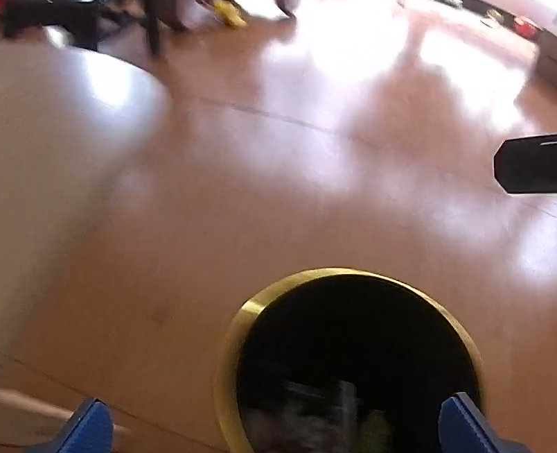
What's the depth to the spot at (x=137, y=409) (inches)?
20.7
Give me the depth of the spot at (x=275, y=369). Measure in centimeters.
50.2
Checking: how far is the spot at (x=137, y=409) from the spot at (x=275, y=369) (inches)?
8.2
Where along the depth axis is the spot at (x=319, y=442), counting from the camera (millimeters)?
468
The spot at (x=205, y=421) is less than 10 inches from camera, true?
no
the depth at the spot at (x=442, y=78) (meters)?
1.458
